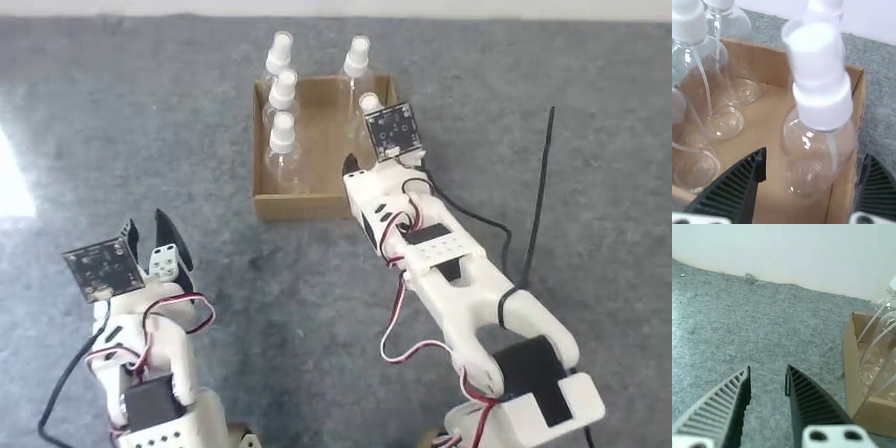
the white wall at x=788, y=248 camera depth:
18.4 inches
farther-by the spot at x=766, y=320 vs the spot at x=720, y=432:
12.1 inches
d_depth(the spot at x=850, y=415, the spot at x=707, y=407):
5.4 inches
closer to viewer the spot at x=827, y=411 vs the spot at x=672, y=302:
the spot at x=827, y=411
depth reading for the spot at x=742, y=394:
4.2 inches
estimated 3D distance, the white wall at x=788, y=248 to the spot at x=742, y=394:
16.7 inches
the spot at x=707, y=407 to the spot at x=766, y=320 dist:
11.7 inches
